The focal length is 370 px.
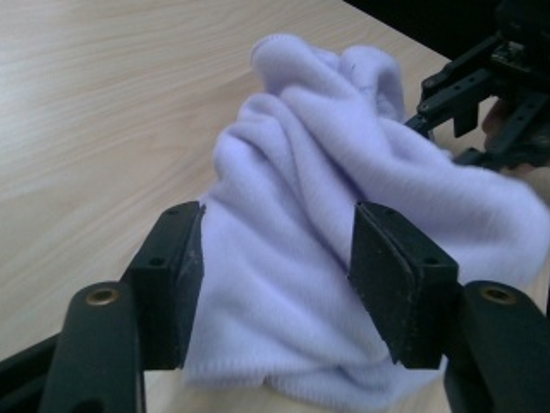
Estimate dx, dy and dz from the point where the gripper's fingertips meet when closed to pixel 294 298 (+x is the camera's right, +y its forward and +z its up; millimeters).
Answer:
(8, 30, -28)

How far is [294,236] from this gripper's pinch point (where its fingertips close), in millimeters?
35

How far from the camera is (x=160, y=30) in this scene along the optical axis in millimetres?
332

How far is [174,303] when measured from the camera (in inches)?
2.79

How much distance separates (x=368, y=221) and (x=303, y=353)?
75mm

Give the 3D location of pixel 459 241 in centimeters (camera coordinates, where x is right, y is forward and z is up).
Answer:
(6.5, 13.7, -1.2)

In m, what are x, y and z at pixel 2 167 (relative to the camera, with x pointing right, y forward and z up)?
(-0.145, 0.185, 0.021)

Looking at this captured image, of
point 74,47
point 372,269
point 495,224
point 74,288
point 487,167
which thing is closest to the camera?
point 372,269

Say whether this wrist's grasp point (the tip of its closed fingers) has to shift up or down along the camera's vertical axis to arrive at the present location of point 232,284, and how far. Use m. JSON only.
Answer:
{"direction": "down", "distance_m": 0.024}

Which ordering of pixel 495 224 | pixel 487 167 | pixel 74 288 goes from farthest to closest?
1. pixel 487 167
2. pixel 74 288
3. pixel 495 224

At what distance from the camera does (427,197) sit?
13.6cm

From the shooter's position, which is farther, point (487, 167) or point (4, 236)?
point (487, 167)

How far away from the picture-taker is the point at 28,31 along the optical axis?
268mm

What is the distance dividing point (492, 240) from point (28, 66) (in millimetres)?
289

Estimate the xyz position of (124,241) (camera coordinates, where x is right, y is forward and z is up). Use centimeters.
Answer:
(-7.6, 18.3, -1.8)

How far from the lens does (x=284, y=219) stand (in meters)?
0.149

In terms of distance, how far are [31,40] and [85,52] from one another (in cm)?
3.9

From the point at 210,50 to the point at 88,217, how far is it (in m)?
0.214

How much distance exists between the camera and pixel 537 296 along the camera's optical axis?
258 millimetres

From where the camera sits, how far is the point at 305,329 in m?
0.139

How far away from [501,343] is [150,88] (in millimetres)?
269

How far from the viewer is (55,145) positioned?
20.7 cm

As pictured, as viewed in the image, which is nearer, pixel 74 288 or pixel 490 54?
pixel 74 288

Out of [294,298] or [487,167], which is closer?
[294,298]

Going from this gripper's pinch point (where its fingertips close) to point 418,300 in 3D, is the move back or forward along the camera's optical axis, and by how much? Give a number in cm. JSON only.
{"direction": "back", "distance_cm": 4.2}

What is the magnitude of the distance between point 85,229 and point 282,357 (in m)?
0.114

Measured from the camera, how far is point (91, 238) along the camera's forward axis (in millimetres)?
177
